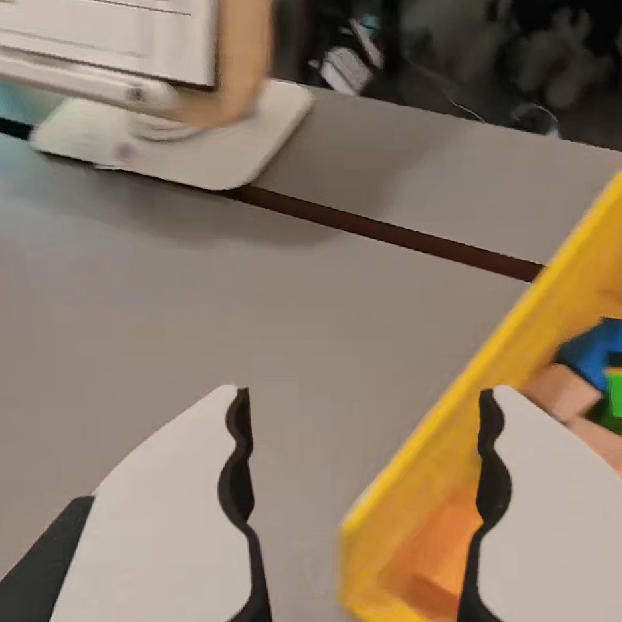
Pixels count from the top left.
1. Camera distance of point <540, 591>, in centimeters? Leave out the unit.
6.4
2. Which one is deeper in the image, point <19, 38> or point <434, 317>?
point <19, 38>
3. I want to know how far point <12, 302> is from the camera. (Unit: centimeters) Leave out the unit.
42.6
